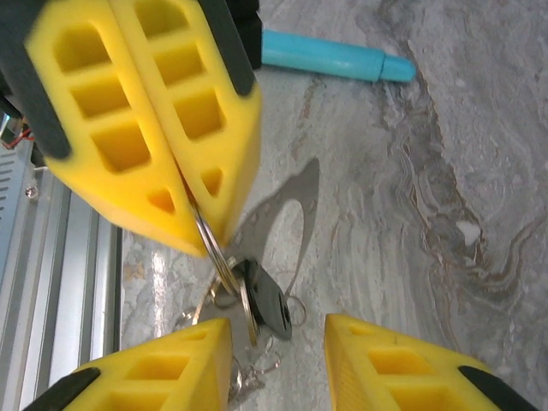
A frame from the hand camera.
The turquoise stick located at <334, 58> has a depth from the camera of 34.9 centimeters.
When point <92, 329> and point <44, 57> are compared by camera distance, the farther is point <92, 329>.
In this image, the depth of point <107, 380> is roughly 6.1 centimeters.
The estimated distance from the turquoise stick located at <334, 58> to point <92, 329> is 33.6 centimeters.
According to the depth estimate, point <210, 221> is 7.7 centimeters from the camera.
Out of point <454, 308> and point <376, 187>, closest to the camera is point <454, 308>.
